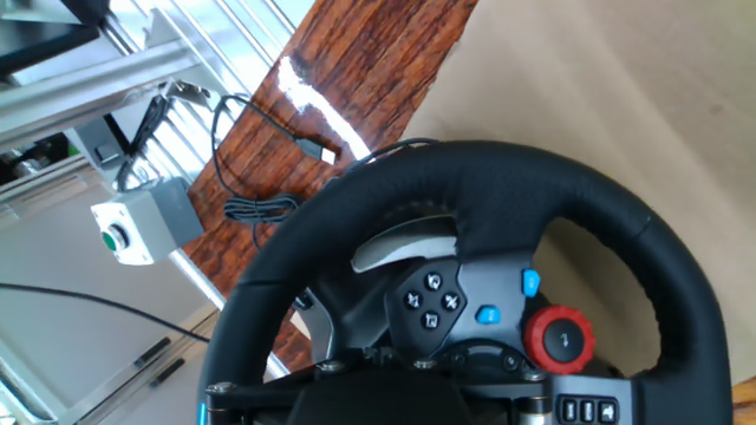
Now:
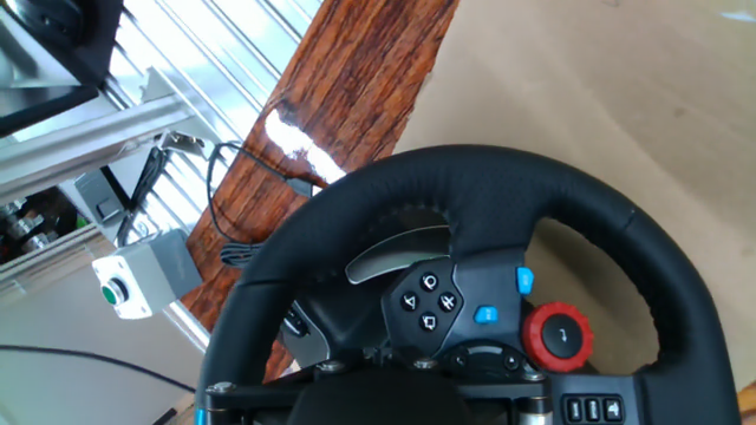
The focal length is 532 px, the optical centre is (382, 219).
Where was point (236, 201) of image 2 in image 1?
[241, 155]
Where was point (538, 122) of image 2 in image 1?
[566, 105]
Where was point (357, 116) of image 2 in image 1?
[374, 80]
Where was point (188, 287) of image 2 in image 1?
[189, 236]
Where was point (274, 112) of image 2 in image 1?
[285, 67]
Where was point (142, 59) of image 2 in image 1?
out of view
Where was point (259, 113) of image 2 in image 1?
[269, 67]
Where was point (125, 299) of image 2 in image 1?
[126, 246]
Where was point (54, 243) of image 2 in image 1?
[46, 170]
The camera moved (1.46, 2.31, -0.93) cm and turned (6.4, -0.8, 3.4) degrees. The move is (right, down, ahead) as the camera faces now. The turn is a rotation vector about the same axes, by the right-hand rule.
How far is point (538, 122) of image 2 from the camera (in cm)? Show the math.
In image 1: (566, 105)
Lens distortion: small
Without the rotation = (566, 105) rotated by (-6.4, 0.8, -3.4) degrees = (566, 155)
Shift in y = 155 − 122 = 33 px
Pixels from centre = 155 − 219 = -64 px
Depth = (focal length × move down − pixels from centre × move ahead) ÷ shift = (532 × 2.31 − (-64) × (-0.93)) ÷ 33 = (1228.92 − 59.52) ÷ 33 = 1169.4 ÷ 33 = 35.4 cm
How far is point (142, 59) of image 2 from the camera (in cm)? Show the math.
In image 1: out of view, so can't triangulate
Estimated depth ≈ 52.2 cm
